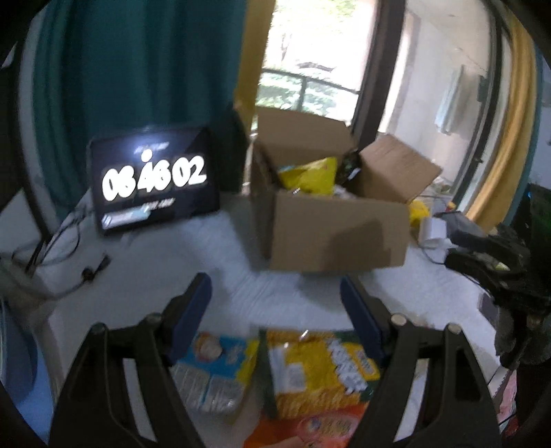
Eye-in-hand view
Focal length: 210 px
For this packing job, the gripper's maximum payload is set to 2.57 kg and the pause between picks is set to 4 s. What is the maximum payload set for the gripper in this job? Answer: 2.57 kg
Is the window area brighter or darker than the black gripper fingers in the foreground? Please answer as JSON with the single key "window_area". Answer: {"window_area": "brighter"}
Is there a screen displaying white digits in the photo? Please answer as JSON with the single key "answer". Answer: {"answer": "yes"}
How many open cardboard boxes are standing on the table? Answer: There is one open cardboard box on the table.
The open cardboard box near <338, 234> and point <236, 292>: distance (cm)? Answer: 16.7
